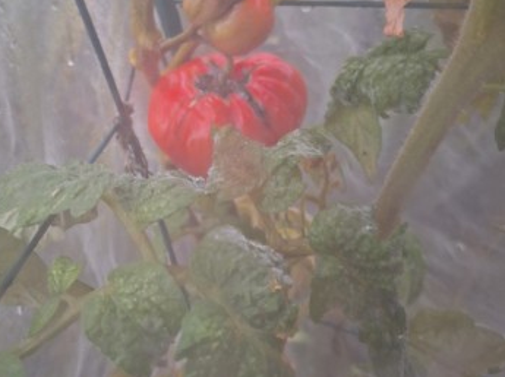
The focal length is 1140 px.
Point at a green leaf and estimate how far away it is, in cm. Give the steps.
Pixel: (363, 276)
Endpoints: (335, 205), (395, 360)
Size in pixels = √((395 − 335)² + (360 − 205)²) = 166 px
Real size ≈ 6.6 cm
Distance = focal length × real size / size in pixels = 1140 × 6.6 / 166 = 45.3 cm
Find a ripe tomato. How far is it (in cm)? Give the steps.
Pixel: (223, 104)
Endpoints: (148, 126), (305, 82)
Size in pixels = √((305 − 148)² + (126 − 82)²) = 163 px
Real size ≈ 8.7 cm
Distance = focal length × real size / size in pixels = 1140 × 8.7 / 163 = 60.8 cm
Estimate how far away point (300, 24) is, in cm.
69.5
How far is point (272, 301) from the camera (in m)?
0.432
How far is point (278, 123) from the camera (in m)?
0.612
